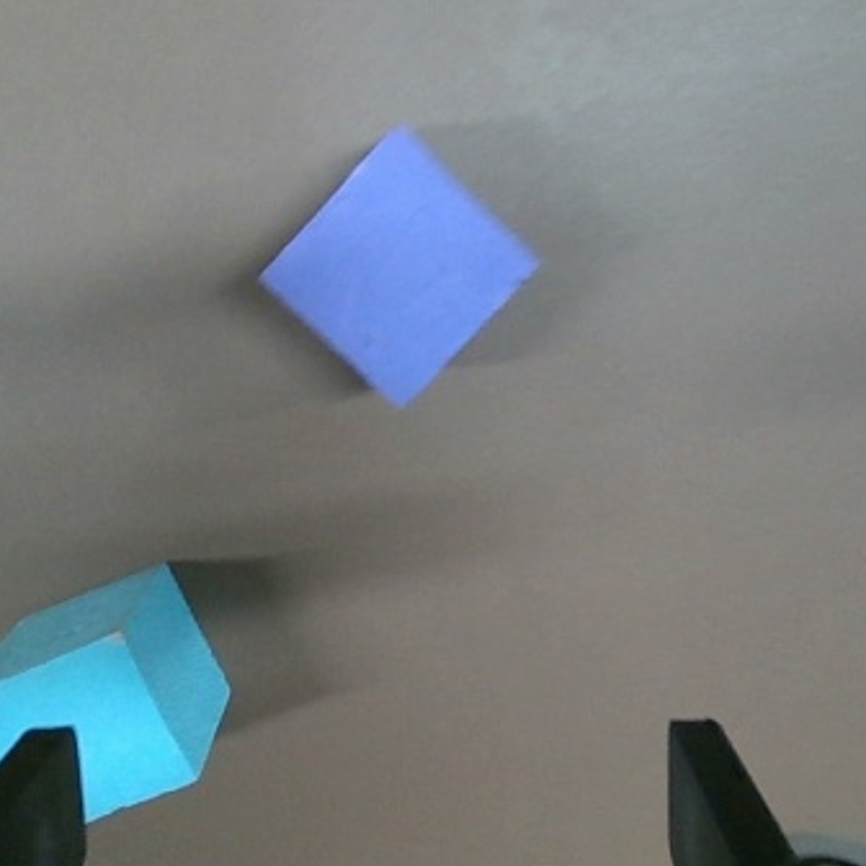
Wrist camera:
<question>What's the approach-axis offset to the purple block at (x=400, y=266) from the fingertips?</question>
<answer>13.9 cm</answer>
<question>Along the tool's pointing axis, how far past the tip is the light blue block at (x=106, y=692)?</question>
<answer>14.6 cm</answer>
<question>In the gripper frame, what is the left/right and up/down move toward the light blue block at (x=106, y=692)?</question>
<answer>Left by 9.5 cm, down by 5.9 cm</answer>
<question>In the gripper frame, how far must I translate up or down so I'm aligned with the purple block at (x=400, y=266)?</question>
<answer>Up by 7.5 cm</answer>
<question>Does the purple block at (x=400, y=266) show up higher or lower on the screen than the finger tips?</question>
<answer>Higher</answer>
